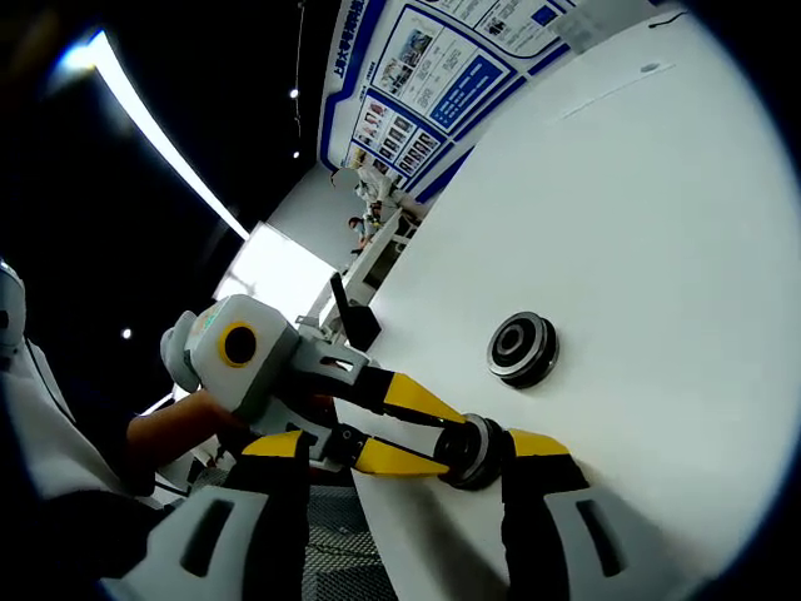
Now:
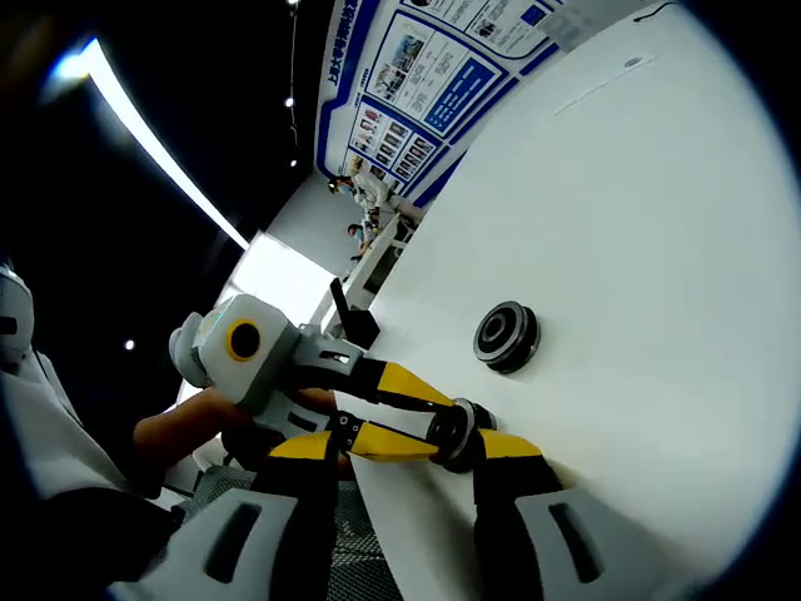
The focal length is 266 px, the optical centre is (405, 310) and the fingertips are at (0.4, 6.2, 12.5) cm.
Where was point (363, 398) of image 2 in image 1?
[366, 408]
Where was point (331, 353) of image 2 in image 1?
[332, 359]
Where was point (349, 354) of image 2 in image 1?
[353, 362]
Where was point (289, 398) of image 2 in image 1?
[288, 407]
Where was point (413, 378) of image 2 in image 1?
[422, 391]
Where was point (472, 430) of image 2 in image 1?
[488, 447]
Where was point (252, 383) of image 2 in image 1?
[248, 390]
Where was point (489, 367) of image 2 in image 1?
[505, 382]
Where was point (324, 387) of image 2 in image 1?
[324, 394]
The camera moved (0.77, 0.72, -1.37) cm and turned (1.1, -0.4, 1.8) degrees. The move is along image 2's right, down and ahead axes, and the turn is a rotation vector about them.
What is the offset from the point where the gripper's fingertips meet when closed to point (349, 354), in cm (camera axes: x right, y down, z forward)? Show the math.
Same point in image 1: (353, 362)
Lens distortion: small
With the camera's turn undone = (353, 362) rotated by (-1.1, 0.4, -1.8) degrees = (356, 369)
Shift in y = 369 - 354 = 15 px
Pixels from centre = 369 - 310 = 59 px
Depth = (focal length * move down - pixels from centre * move ahead) / shift = (266 * 0.72 - 59 * (-1.37)) / 15 = (191.52 - (-80.83)) / 15 = 272.35 / 15 = 18.2 cm
Right of the camera = (x - centre x) * depth / focal length = (349 - 405) * 18.2 / 266 = -3.8 cm
Down from the camera = (y - centre y) * depth / focal length = (354 - 310) * 18.2 / 266 = 3.0 cm
From the fingertips = (right, down, depth) - fingertips = (-3.8, 3.0, 18.2) - (0.4, 6.2, 12.5) = (-4.2, -3.2, 5.7) cm
Would the fingertips close on that exact spot? no
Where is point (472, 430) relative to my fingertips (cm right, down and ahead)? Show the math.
Same point in image 1: (488, 447)
Lens distortion: too large to triangulate
Estimated depth ≈ 12.3 cm
Right of the camera ≈ 3.4 cm
Down from the camera ≈ 6.1 cm
From the fingertips = (right, down, depth) - fingertips = (3.4, 6.1, 12.3) - (0.4, 6.2, 12.5) = (3.0, -0.1, -0.2) cm
Would the fingertips close on that exact spot? maybe
